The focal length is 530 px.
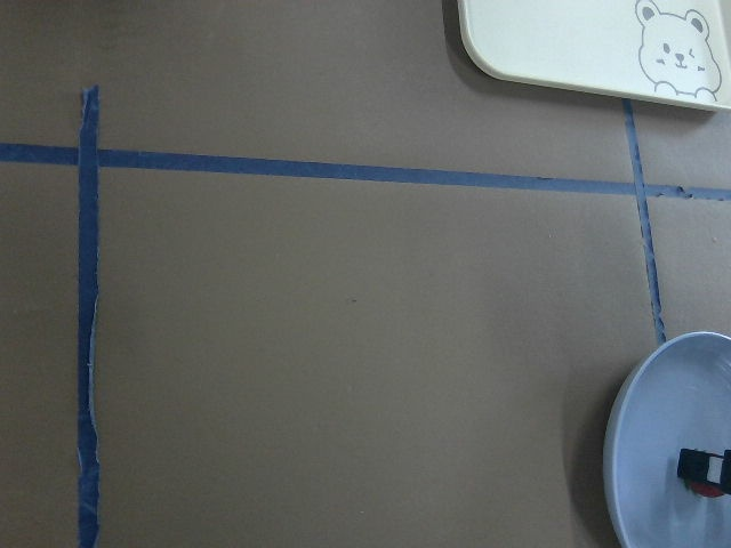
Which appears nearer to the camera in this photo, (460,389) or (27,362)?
(27,362)

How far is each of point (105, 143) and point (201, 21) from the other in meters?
0.097

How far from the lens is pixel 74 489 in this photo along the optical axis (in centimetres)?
26.0

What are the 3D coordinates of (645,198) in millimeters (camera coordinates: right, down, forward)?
(228, -65, 433)

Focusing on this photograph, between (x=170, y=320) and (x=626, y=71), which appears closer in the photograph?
(x=170, y=320)

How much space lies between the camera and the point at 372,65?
35.9 cm

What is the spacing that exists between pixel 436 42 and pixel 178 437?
310mm

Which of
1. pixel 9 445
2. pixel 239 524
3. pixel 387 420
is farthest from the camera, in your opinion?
pixel 387 420

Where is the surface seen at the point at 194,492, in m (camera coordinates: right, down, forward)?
(-0.090, 0.114, 0.280)

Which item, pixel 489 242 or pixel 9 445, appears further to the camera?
pixel 489 242

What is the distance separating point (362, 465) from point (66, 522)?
155 millimetres

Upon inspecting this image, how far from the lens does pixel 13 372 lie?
260 millimetres

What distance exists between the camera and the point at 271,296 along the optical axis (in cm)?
31.0

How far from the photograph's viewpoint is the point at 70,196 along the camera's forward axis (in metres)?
0.280

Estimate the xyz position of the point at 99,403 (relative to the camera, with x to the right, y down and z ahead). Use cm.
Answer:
(-13.5, 6.4, 27.0)

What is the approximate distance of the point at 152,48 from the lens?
307mm

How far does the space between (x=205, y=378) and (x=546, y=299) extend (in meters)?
0.239

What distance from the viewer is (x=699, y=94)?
469mm

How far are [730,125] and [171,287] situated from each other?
0.507 m

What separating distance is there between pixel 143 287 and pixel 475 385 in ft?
0.697

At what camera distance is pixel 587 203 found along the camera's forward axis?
40.9 cm

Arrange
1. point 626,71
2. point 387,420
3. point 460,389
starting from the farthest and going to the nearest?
point 626,71
point 460,389
point 387,420

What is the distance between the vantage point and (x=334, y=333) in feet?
1.050
